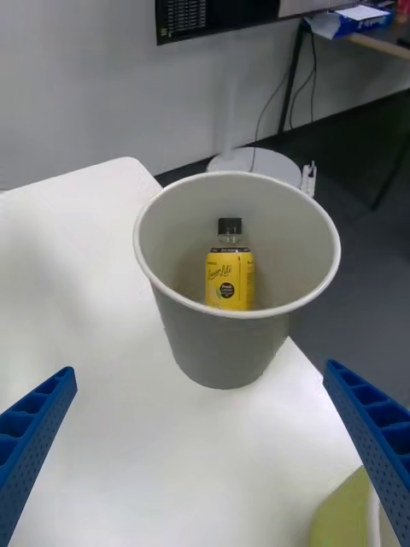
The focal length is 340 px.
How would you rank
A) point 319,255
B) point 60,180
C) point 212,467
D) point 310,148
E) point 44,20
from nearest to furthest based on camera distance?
point 319,255 < point 212,467 < point 60,180 < point 44,20 < point 310,148

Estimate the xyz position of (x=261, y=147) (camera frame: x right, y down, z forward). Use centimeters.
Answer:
(40.6, -86.7, 225.5)

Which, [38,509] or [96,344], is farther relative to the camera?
[96,344]

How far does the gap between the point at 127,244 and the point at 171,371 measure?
27.2cm

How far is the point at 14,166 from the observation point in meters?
1.507

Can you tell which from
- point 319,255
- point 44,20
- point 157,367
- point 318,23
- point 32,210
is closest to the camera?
point 319,255

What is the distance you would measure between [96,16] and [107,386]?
4.787 ft

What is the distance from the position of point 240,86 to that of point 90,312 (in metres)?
1.816

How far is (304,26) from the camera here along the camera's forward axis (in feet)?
5.726

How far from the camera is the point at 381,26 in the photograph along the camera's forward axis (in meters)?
1.581

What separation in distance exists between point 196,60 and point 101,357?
1662mm

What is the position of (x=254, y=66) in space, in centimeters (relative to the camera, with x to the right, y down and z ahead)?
(29.8, -117.3, 185.7)

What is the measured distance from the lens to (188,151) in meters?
2.029

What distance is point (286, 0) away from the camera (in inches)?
54.32

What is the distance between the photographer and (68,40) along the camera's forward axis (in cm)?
129.9

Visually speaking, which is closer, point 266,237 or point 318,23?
point 266,237

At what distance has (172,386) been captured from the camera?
0.470 meters

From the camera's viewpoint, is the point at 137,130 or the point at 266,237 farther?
the point at 137,130

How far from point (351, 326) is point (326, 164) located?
1.218m

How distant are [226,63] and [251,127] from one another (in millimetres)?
489

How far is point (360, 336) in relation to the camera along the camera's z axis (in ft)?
4.438

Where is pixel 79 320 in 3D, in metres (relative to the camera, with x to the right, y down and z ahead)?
(-0.195, 0.071, 0.535)

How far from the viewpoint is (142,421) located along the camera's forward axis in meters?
0.439
